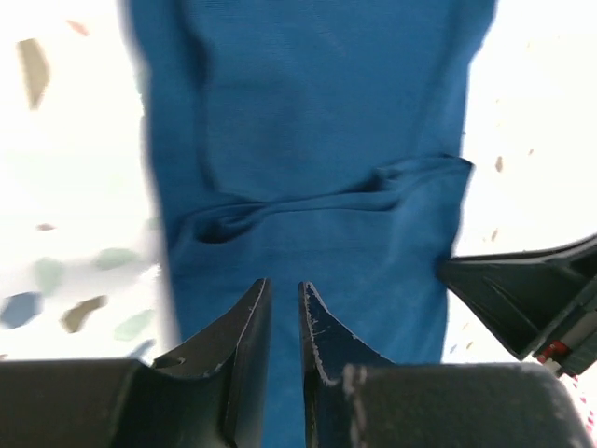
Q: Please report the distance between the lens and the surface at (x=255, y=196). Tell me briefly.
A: I'd estimate 18.6 cm.
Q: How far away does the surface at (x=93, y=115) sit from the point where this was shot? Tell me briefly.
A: 14.3 cm, roughly.
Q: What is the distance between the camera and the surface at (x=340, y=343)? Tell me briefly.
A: I'd say 8.4 cm.
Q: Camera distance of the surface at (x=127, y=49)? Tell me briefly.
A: Somewhere near 14.4 cm.
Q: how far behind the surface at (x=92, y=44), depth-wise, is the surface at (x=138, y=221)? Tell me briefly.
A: My estimate is 2.4 cm.
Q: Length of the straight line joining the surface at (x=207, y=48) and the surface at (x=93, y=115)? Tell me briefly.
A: My estimate is 5.4 cm.
